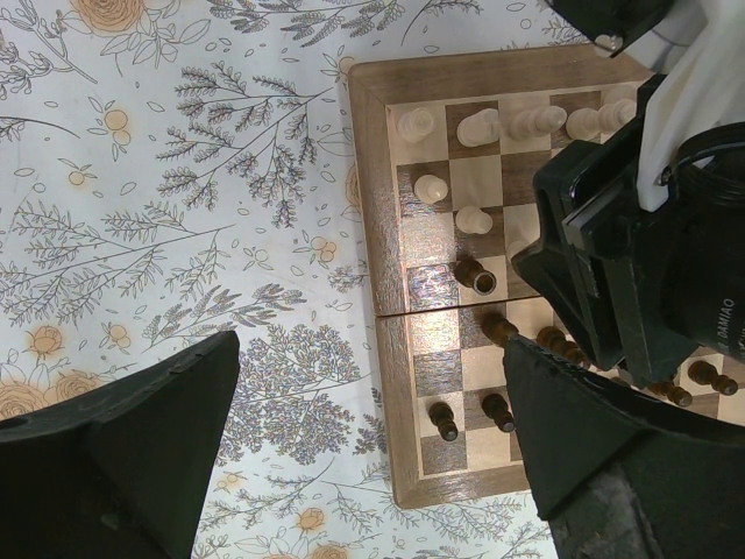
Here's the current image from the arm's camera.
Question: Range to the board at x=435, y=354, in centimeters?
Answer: About 28.8 cm.

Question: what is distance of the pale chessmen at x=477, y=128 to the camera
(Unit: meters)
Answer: Depth: 0.229 m.

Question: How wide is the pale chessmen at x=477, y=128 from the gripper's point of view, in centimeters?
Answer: 1.7 cm

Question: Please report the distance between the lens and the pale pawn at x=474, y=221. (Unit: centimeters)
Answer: Roughly 25.5 cm from the viewpoint.

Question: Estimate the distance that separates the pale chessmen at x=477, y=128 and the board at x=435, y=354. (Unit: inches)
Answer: Roughly 5.4 in in a straight line.

